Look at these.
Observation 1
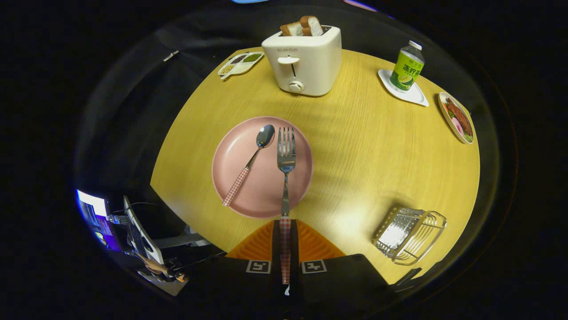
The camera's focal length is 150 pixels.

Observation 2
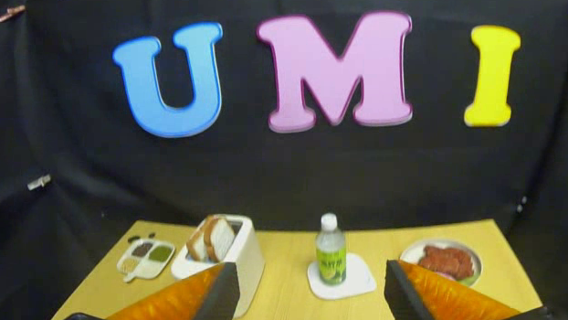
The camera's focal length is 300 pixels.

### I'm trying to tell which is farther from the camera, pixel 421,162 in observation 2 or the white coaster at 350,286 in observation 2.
Pixel 421,162 in observation 2 is the farther one.

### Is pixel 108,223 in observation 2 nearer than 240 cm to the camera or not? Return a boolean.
true

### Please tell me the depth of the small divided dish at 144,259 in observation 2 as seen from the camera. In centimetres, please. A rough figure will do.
Depth: 77 cm.

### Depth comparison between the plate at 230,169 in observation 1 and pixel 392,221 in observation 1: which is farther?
The farther one is the plate at 230,169 in observation 1.

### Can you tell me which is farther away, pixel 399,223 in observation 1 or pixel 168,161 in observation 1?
Pixel 168,161 in observation 1, by depth.

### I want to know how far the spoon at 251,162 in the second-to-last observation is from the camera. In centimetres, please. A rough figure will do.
Roughly 28 cm from the viewpoint.

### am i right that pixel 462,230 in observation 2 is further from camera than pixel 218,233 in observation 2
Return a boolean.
true

